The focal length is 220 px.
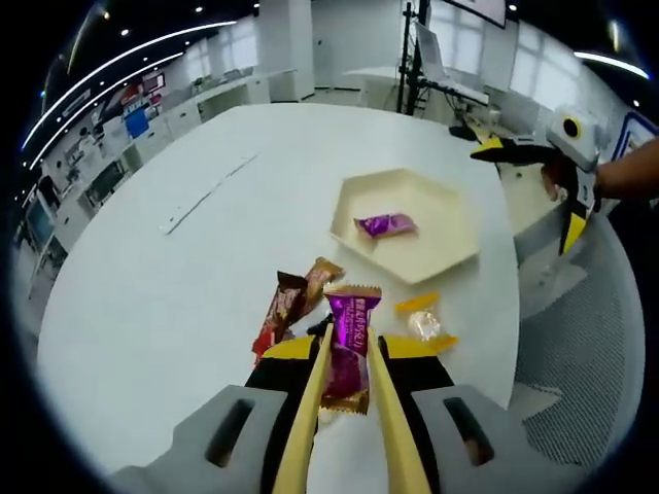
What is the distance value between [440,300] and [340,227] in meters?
0.16

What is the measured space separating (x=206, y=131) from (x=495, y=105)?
432.0 cm

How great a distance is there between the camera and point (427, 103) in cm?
187.4

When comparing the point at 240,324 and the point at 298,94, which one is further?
the point at 298,94

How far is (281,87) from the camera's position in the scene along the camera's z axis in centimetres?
316.4

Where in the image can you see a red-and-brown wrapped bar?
(280,313)

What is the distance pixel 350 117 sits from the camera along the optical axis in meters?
0.62

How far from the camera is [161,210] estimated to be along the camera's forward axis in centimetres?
35.5

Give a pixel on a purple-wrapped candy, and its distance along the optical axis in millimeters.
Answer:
[350, 340], 128 millimeters

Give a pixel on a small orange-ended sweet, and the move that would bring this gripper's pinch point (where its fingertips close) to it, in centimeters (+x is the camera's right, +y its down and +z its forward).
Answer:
(424, 321), offset (8.4, 2.9, 8.0)

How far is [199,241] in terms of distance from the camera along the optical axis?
0.973ft

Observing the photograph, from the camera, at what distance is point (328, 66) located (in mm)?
3461

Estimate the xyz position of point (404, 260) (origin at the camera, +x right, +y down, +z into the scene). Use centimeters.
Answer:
(7.4, 2.1, 26.8)

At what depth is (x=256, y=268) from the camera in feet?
0.88

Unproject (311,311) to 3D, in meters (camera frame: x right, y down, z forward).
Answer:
(-0.037, 0.073, 0.227)

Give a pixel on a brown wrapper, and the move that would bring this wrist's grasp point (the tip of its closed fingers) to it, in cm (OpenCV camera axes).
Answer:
(321, 274), offset (-2.5, -1.6, 12.4)

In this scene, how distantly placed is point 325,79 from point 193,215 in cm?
489.9

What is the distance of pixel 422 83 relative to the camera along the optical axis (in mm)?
623

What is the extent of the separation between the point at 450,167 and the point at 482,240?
217 millimetres

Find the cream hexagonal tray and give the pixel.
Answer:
(453, 258)

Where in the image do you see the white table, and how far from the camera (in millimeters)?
[184,297], 233 millimeters

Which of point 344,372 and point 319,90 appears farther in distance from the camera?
point 319,90
